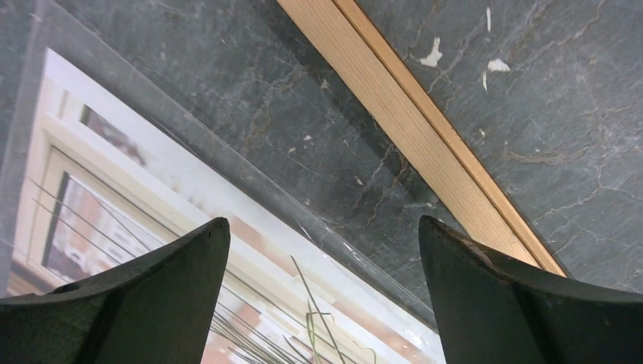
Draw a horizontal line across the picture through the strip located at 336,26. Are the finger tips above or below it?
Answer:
In the picture, the finger tips are below the strip located at 336,26.
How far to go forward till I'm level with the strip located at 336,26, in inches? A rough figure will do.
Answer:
I'd say 2 in.
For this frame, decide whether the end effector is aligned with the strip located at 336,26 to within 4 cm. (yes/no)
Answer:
No.
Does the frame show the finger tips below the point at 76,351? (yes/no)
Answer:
No.
